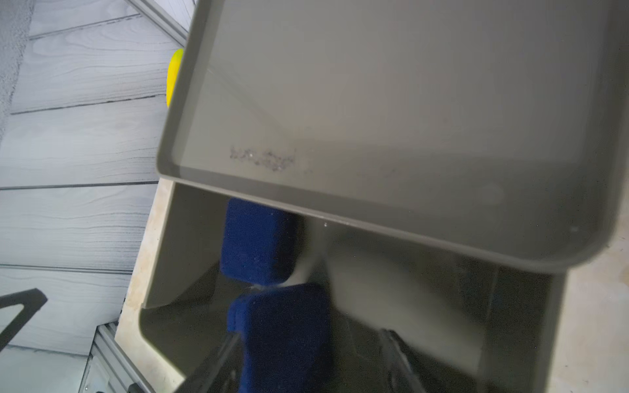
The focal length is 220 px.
How far left or right of the fingertips is the navy box near <282, 326>? Tell me briefly.

About 0.6 inches left, I think.

Find the depth of the navy box near <282, 326>. Tell me briefly.

It's roughly 4.2 inches from the lens.

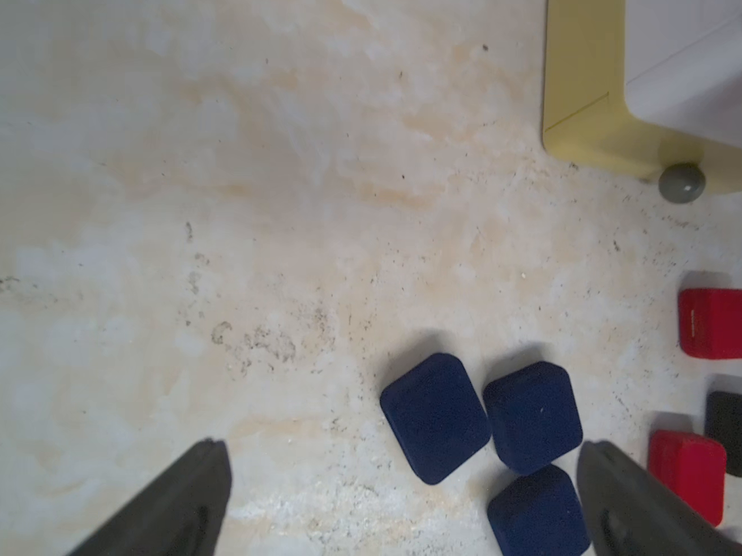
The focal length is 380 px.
How far left or right of the fingertips is the navy boxes near <433, 416>? Tell me briefly.

About 1.0 inches right, I think.

Find the depth of the navy boxes near <433, 416>. Tell me briefly.

It's roughly 8.9 inches from the lens.

